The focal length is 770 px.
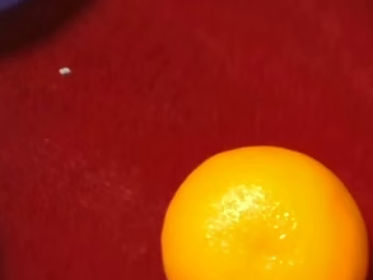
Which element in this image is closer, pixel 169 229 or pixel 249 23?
pixel 169 229

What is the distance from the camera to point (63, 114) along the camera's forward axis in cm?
34.7

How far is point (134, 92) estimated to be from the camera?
1.136 ft

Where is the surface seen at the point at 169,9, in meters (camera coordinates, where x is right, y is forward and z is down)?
(-0.007, 0.353, -0.058)

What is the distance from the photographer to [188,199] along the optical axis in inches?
10.69

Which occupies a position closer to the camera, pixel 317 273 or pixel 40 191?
pixel 317 273

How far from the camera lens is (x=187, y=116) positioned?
0.341m

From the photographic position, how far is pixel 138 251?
33.1 cm

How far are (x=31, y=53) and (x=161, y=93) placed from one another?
0.196 feet

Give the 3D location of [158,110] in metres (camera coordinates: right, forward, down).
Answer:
(-0.012, 0.343, -0.013)

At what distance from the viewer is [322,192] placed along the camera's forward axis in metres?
0.266

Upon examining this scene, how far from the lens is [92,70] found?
35.0 cm

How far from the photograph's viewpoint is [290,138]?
1.099 ft

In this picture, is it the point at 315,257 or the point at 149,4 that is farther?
the point at 149,4

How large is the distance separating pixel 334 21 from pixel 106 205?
0.129 metres

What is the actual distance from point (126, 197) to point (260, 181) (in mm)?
88

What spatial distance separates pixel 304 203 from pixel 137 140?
10.3 centimetres
